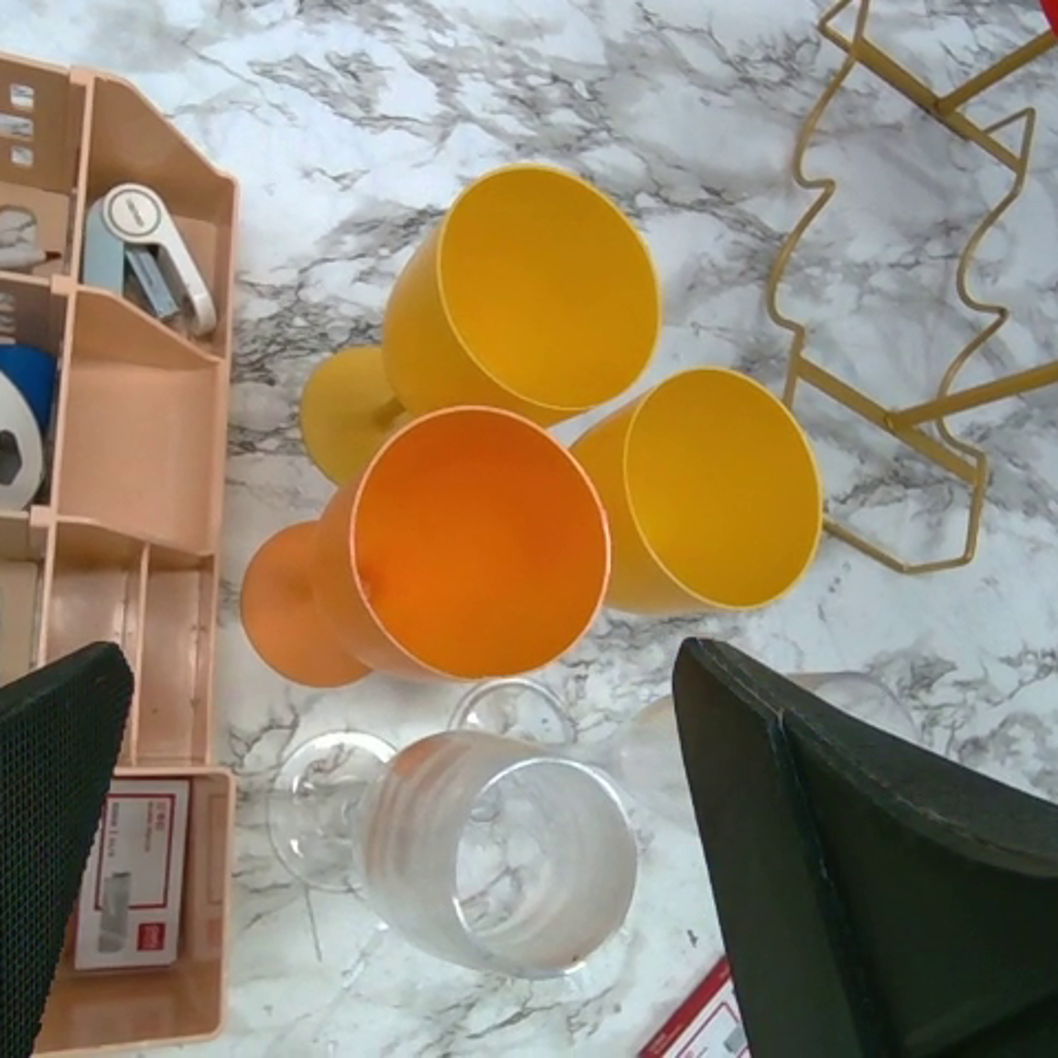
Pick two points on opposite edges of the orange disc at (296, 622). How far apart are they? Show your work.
Real span: about 6.8 cm
Edge pixels: (266, 542), (321, 686)
Span in the image = sqrt((321 - 266)^2 + (686 - 542)^2) = 154 px
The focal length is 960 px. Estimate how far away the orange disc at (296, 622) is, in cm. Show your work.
Depth = focal length * real span / span in the image = 960 * 6.8 / 154 = 42.4 cm
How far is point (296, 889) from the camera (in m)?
0.403
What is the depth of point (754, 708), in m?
0.114
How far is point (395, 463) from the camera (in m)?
0.302
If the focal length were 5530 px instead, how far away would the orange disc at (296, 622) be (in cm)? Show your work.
Depth = focal length * real span / span in the image = 5530 * 6.8 / 154 = 244.2 cm
